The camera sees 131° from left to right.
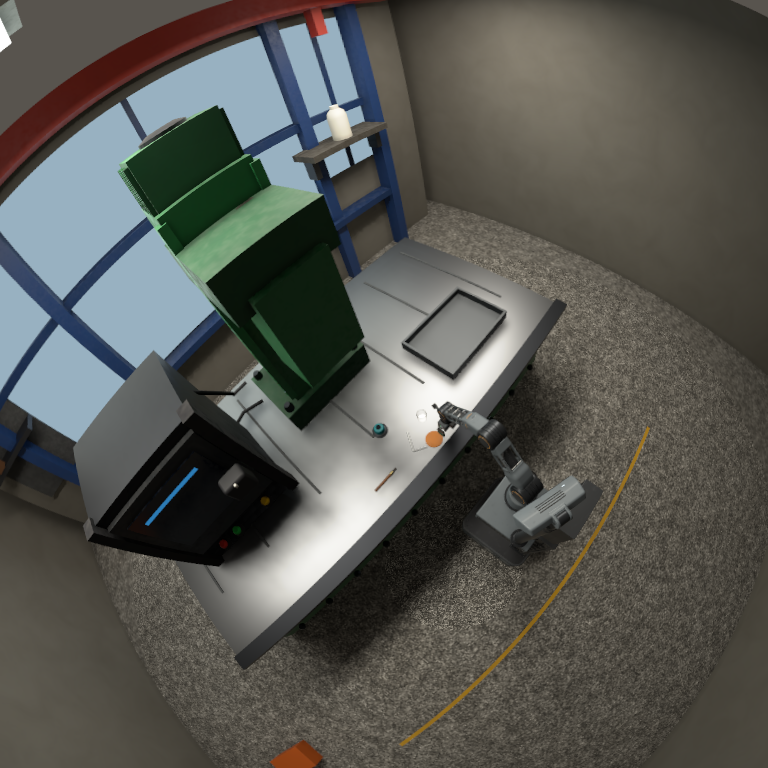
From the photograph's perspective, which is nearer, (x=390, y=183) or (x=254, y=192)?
(x=254, y=192)

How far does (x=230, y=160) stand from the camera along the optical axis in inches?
36.47

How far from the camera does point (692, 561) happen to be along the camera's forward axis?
1594 millimetres

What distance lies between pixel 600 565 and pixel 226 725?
10.965 ft

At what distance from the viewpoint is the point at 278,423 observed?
6.707 ft

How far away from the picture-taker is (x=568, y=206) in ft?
9.88

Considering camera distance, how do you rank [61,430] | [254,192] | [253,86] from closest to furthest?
[254,192], [253,86], [61,430]

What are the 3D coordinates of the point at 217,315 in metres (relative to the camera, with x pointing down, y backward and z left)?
(-0.623, -2.768, 1.514)

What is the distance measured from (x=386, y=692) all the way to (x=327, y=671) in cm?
46.4

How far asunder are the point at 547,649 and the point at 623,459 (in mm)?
1572

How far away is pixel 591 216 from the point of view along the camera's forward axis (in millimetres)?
2882

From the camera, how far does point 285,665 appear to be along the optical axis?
6.187 ft

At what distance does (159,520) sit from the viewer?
44.18 inches

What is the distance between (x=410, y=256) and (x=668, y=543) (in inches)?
123.79

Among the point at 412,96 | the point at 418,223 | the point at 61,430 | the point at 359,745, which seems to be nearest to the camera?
the point at 359,745

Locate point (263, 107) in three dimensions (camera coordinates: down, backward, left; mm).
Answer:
(-2246, -1966, 979)

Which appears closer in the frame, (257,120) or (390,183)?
(257,120)

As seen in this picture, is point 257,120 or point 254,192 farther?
point 257,120

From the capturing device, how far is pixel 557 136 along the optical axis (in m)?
2.44

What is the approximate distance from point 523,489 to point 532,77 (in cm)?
357.8

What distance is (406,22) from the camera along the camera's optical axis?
2.19 m

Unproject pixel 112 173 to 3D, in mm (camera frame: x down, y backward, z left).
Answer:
(-1456, -1462, 1877)

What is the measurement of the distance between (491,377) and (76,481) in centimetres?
367.7
